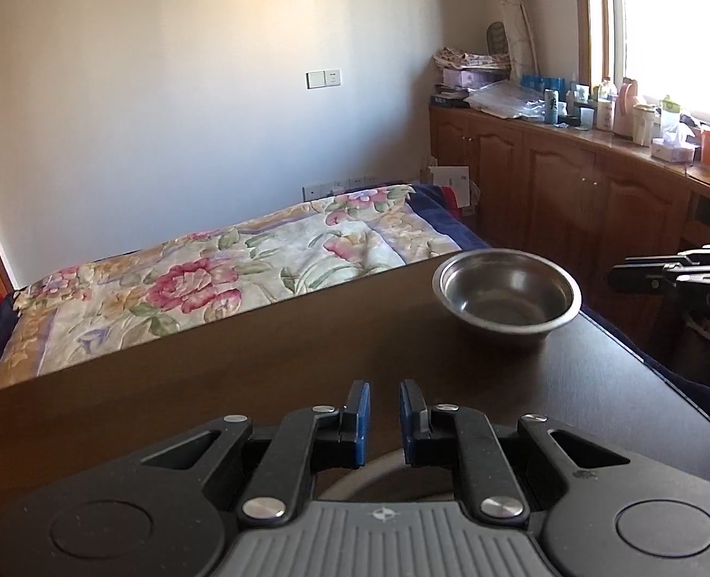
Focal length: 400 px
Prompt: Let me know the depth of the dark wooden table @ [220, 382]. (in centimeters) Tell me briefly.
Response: Seen from the camera, the dark wooden table @ [220, 382] lies at a depth of 33 centimeters.

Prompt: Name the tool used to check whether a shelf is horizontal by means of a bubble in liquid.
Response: A spirit level

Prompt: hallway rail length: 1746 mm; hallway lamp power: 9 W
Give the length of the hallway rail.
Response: 1746 mm

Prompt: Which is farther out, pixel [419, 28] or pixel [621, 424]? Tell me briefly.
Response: Comparing how far pixel [419, 28] and pixel [621, 424] are from the camera, the farther is pixel [419, 28].

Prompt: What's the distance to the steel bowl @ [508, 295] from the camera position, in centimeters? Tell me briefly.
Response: The camera is separated from the steel bowl @ [508, 295] by 38 centimeters.

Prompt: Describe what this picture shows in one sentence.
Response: A black gripper points over a dark table with a shiny metal bowl on it, with a flower-patterned bed cover behind and a cluttered wooden cabinet by a window.

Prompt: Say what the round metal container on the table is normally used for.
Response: It is normally used for holding or mixing food.

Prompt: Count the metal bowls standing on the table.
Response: One metal bowl

